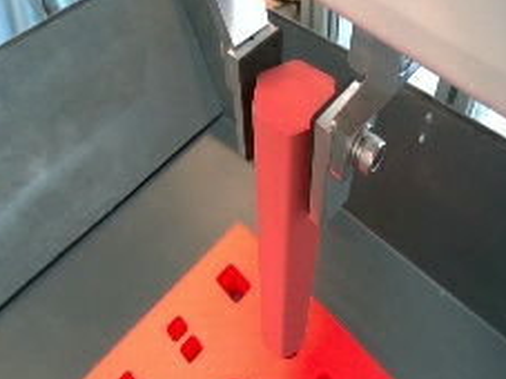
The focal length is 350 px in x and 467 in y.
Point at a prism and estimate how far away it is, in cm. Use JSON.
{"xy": [288, 206], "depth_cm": 13.8}
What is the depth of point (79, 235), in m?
0.482
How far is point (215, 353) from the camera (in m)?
0.348
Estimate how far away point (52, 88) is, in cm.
47.5
